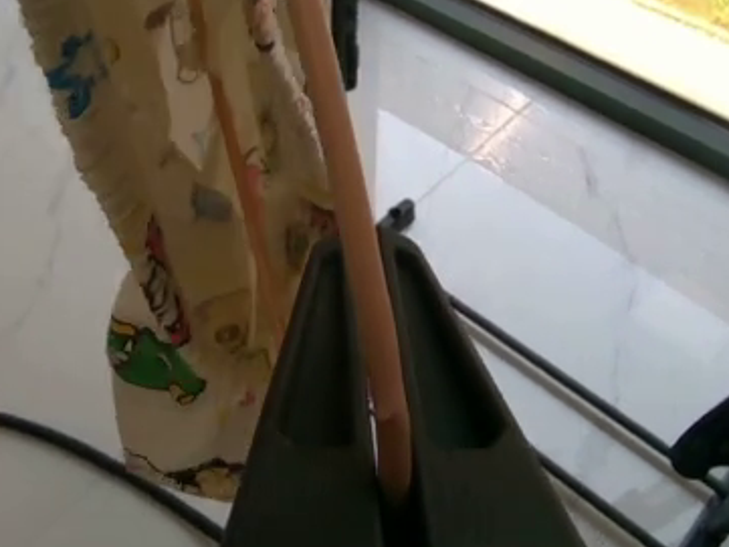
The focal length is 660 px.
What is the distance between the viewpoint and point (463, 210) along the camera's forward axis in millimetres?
1061

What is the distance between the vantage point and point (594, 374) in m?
0.93

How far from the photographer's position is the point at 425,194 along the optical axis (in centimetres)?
107.8

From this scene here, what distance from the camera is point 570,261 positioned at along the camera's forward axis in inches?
39.63

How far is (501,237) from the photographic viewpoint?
3.386 feet

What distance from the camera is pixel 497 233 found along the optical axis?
1036 mm

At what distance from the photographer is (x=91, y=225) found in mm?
1049

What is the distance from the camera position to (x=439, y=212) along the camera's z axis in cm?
106.1
